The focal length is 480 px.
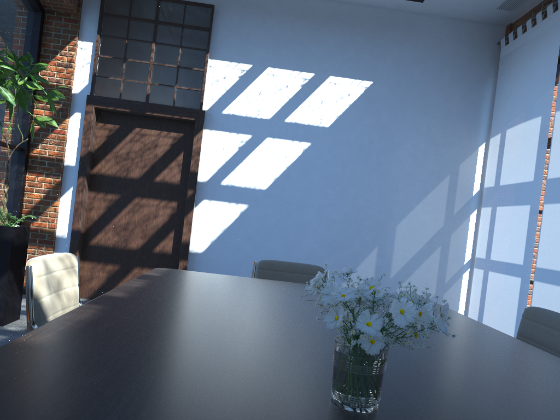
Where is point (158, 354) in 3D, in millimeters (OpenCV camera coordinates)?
(-321, 331, 1279)

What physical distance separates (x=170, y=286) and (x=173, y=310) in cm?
61

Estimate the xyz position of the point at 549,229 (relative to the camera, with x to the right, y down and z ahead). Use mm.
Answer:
(2564, 6, 4604)

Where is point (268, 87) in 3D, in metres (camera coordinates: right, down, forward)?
(-0.14, -1.74, 5.94)

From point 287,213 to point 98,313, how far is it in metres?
4.40

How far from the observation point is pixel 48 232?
576 cm

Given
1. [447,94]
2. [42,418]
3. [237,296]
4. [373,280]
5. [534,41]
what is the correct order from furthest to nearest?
[447,94] → [534,41] → [237,296] → [373,280] → [42,418]

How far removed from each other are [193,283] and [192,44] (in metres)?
4.10

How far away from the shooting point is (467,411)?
1.13 metres

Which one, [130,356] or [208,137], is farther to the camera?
[208,137]

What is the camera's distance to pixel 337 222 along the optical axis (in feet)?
19.8

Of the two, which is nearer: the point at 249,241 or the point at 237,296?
the point at 237,296

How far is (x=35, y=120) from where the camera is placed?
490cm

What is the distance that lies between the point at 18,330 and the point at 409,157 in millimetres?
4667

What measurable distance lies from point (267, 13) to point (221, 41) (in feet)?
2.17

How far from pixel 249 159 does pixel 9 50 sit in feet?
9.32

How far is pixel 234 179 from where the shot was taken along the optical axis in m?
5.94

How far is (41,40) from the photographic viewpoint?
224 inches

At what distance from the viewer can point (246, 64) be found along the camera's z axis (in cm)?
592

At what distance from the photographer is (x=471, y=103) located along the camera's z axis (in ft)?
20.0

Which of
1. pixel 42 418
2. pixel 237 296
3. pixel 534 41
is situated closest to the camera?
pixel 42 418

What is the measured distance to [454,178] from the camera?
6.11 metres

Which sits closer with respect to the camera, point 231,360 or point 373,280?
point 373,280
